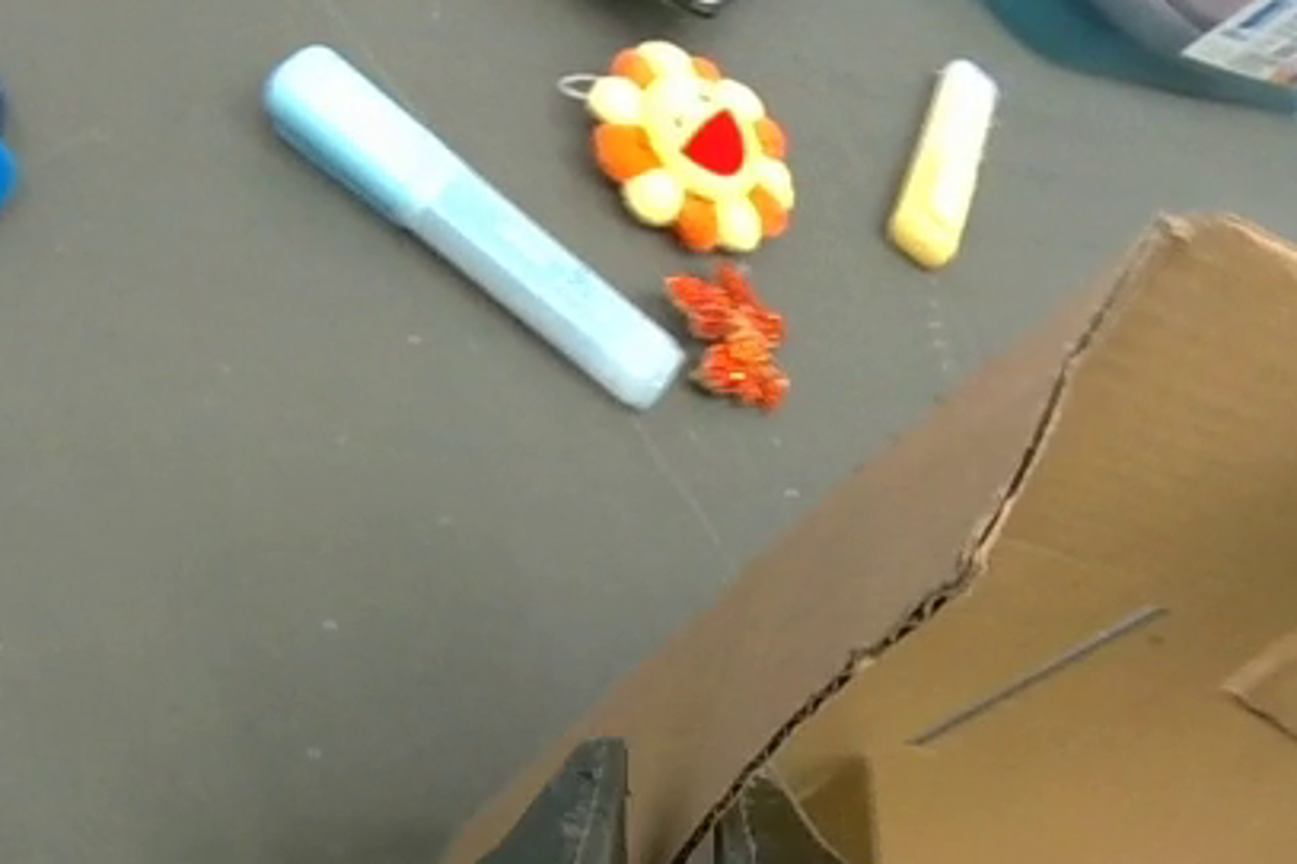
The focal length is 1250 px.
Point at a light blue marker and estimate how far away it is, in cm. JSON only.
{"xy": [326, 106], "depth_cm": 29.1}
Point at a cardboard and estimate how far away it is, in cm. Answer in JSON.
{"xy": [1209, 671], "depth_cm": 19.3}
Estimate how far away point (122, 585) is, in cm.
23.3
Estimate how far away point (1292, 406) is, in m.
0.14
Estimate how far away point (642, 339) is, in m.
0.32
